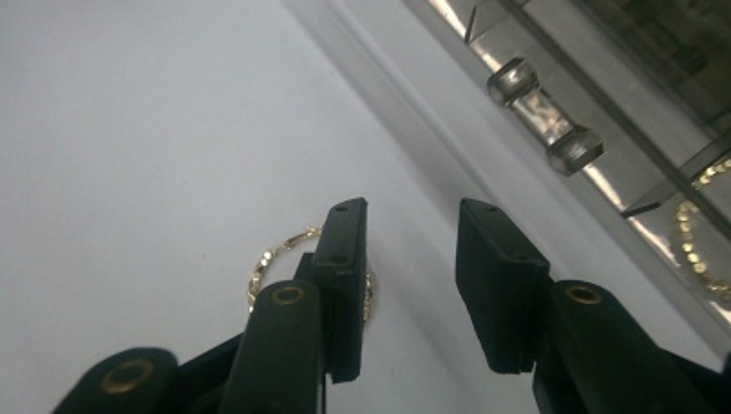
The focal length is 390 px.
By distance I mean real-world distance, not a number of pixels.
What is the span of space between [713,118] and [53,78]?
260 mm

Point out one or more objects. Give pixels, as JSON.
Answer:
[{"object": "bracelet", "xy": [286, 261]}, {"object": "clear bar handle", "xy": [541, 118]}]

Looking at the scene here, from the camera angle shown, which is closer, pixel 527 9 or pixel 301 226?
pixel 301 226

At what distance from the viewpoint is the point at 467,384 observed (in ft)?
0.430

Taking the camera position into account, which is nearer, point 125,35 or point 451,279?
point 451,279

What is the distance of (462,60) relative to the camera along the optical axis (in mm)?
161

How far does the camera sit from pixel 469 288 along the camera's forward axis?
0.286ft

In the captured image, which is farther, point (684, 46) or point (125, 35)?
point (125, 35)

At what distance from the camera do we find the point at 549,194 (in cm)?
14.6

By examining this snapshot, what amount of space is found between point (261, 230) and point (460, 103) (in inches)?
3.60

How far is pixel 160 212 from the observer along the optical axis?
148 millimetres

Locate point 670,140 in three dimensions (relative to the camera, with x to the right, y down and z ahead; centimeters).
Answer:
(11.9, -2.6, 15.0)

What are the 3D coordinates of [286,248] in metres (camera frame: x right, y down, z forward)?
(-0.028, 0.015, 0.143)

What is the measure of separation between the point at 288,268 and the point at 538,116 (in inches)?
3.73

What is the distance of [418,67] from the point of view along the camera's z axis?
16.0cm

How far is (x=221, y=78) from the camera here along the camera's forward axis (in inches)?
6.33

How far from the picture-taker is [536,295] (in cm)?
7.2

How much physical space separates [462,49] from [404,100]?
3.4cm
